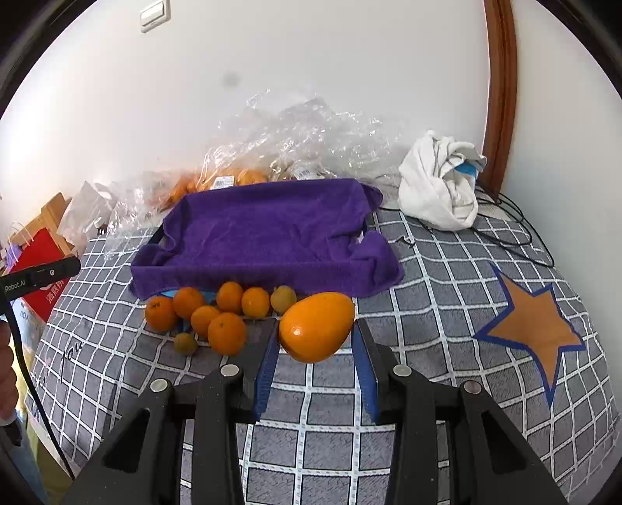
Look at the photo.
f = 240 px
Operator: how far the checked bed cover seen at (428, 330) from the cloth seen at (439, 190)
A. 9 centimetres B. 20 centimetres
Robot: B
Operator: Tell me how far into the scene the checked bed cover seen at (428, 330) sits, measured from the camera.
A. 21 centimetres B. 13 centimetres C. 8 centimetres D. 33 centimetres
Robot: A
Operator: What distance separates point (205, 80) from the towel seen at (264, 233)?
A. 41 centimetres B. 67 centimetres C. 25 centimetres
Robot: A
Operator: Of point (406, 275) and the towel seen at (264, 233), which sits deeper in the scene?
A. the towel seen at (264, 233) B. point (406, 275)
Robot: A
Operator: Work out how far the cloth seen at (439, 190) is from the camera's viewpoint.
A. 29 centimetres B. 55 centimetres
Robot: A
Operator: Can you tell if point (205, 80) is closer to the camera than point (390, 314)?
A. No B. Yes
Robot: A
